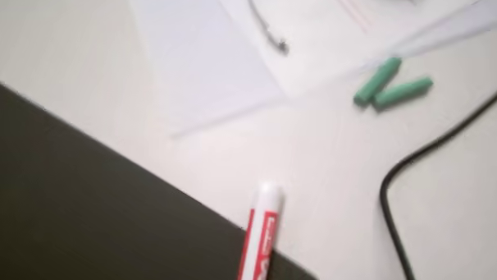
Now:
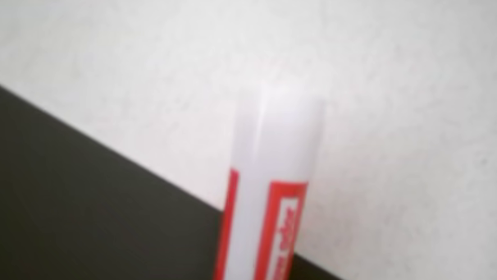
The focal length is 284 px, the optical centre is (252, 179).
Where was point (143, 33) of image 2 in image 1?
[226, 178]
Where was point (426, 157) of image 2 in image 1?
[325, 218]
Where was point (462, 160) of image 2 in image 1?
[338, 220]
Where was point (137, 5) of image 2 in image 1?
[225, 170]
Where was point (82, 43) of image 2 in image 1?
[206, 181]
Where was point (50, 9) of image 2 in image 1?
[197, 170]
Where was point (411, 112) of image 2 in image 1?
[317, 202]
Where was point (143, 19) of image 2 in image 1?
[227, 174]
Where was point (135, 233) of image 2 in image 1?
[216, 247]
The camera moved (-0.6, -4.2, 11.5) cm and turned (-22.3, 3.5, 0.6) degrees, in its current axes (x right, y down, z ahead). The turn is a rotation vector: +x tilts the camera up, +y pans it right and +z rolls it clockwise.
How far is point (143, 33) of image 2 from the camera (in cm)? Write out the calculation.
Same point in image 1: (226, 178)
Lens distortion: small
Without the rotation = (226, 178) rotated by (22.3, -3.5, -0.6) degrees = (205, 61)
Parallax in x = 205 - 143 = 62 px
Pixels from centre = 205 - 252 = -47 px
Depth = (focal length * move right - pixels from centre * move ahead) / parallax = (284 * (-0.6) - (-47) * 11.5) / 62 = (-170.4 - (-540.5)) / 62 = 370.1 / 62 = 6.0 cm
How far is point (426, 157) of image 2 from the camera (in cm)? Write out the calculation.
Same point in image 1: (325, 218)
Lens distortion: small
Without the rotation = (325, 218) rotated by (22.3, -3.5, -0.6) degrees = (308, 105)
Parallax in x = 308 - 426 = -118 px
Pixels from centre = 308 - 252 = 56 px
Depth = (focal length * move right - pixels from centre * move ahead) / parallax = (284 * (-0.6) - 56 * 11.5) / (-118) = (-170.4 - 644) / (-118) = -814.4 / (-118) = 6.9 cm
